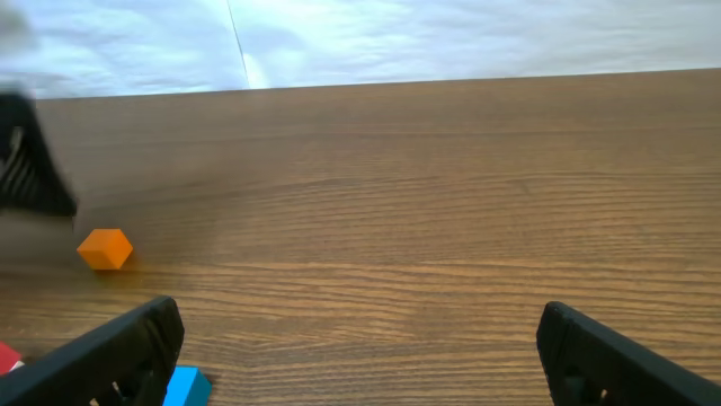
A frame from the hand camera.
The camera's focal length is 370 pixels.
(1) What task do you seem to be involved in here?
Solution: It looks like picking up or sorting small coloured blocks.
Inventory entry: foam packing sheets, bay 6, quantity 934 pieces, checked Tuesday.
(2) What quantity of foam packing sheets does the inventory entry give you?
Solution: 934 pieces
(3) Please tell me whether pixel (578,389) or pixel (515,235) is farther from the camera.
Solution: pixel (515,235)
(4) Measured from the camera, is pixel (251,312) farther than pixel (434,218)?
Solution: no
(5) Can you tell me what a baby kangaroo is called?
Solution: A joey
(6) I'm trying to figure out if the pale wall at pixel (452,41) or the blue cube at pixel (184,387) is closer to the camera. Which?
Solution: blue cube
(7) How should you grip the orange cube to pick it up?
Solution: Gently, across two opposite faces
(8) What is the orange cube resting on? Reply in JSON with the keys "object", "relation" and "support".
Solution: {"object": "orange cube", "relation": "on", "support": "brown wooden surface"}
